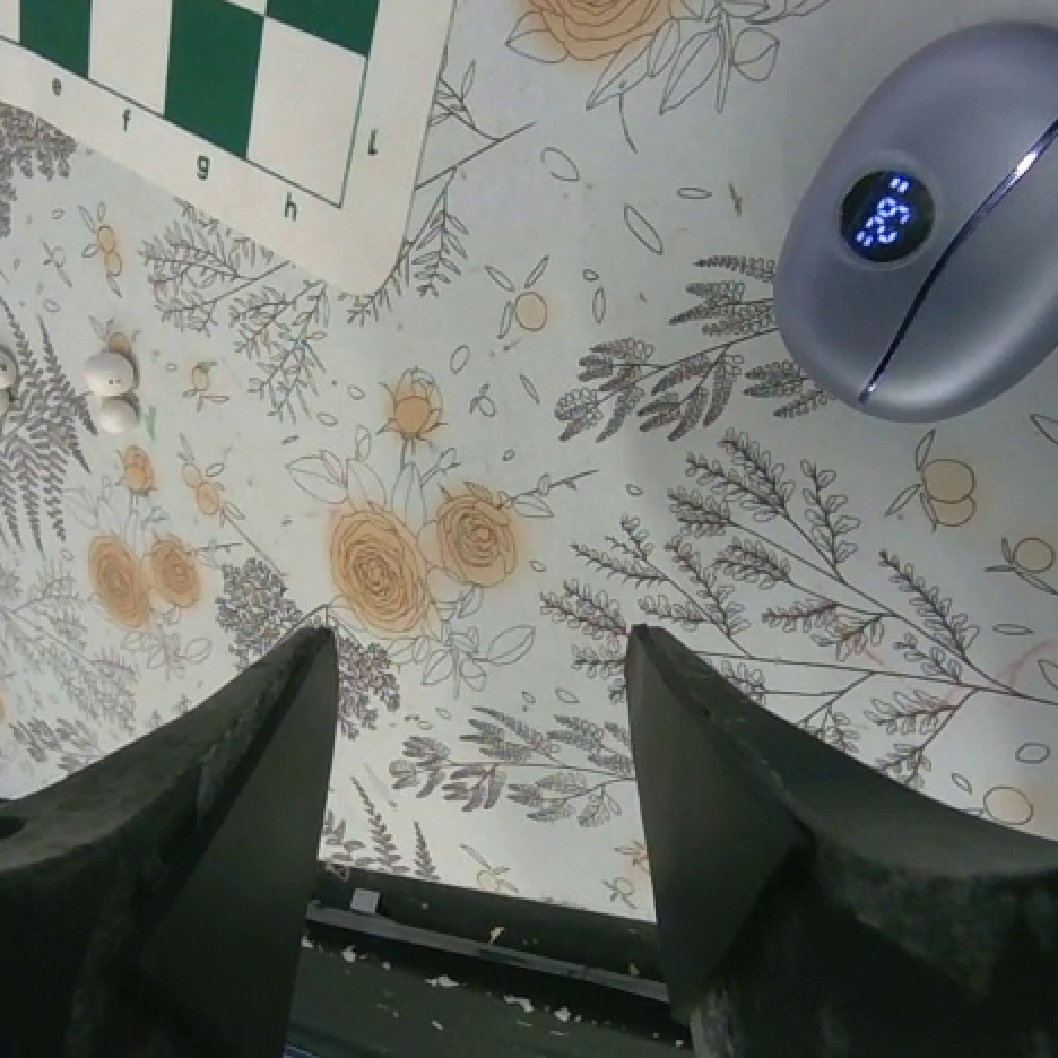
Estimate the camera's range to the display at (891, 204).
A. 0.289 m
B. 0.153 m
B. 0.153 m
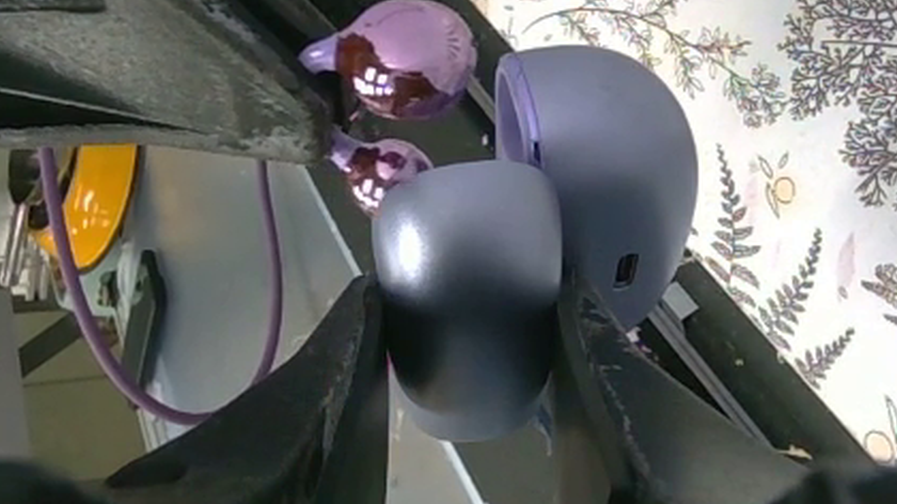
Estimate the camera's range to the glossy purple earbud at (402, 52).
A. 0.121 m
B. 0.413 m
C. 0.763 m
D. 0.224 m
A. 0.121 m
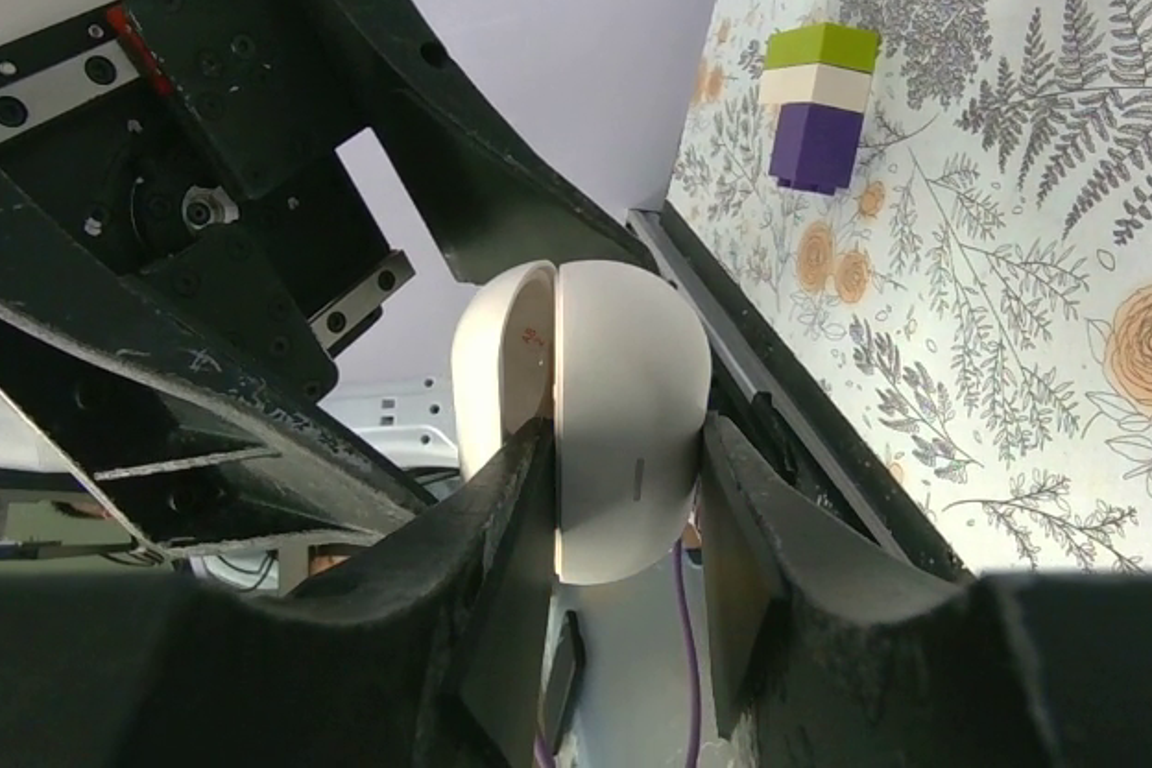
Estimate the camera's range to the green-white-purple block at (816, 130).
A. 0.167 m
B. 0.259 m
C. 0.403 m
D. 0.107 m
C. 0.403 m
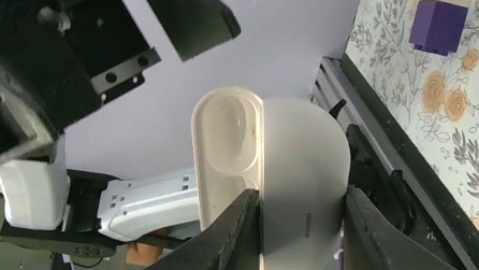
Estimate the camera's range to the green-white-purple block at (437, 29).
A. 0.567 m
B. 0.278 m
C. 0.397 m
C. 0.397 m
